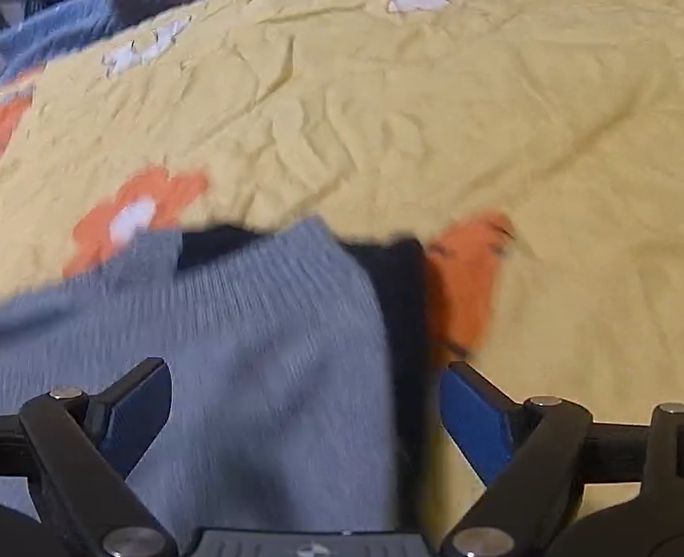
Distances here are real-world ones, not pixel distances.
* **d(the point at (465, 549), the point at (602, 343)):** 15.3 centimeters
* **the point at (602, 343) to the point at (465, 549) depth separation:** 13.3 centimeters
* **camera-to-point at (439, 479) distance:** 17.9 centimeters
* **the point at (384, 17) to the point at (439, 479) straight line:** 35.8 centimeters
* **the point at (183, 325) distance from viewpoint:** 23.9 centimeters
